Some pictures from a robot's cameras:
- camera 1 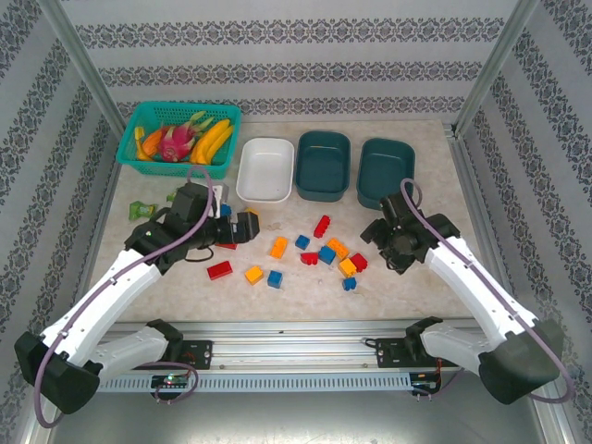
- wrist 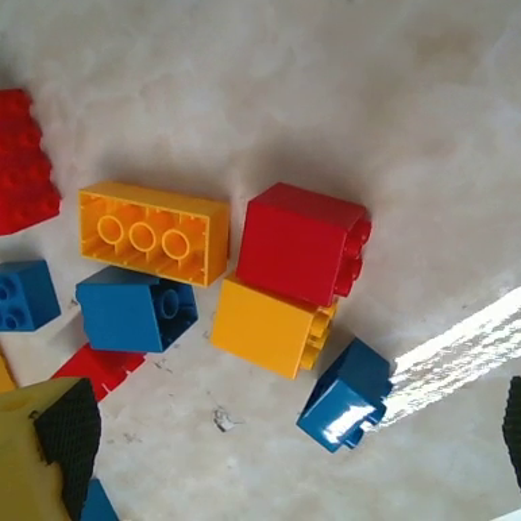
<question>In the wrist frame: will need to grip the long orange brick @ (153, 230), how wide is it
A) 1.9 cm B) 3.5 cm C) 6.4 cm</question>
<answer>B</answer>
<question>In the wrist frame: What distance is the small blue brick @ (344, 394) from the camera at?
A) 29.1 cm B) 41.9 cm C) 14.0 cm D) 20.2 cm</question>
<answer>D</answer>
